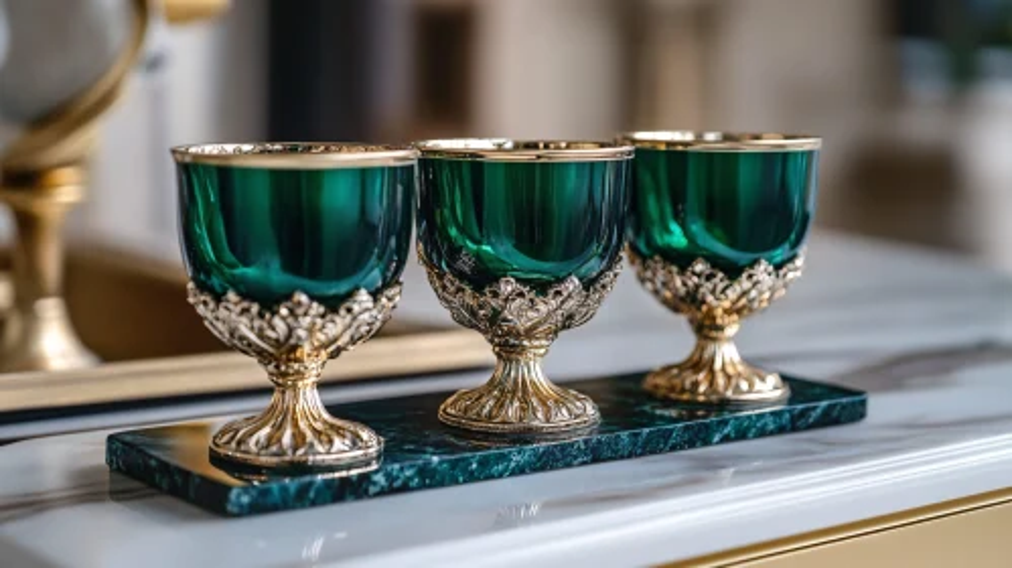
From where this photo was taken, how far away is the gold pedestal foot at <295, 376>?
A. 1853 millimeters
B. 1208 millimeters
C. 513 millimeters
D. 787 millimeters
D
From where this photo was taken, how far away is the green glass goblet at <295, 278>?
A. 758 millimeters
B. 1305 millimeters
A
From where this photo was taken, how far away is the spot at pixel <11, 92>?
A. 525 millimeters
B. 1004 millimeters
B
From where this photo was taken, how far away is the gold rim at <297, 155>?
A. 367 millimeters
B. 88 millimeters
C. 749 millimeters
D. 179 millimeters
C
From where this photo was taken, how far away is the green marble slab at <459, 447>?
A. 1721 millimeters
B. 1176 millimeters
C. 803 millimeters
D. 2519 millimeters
C
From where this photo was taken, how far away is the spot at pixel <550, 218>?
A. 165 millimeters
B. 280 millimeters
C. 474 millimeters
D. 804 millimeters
D
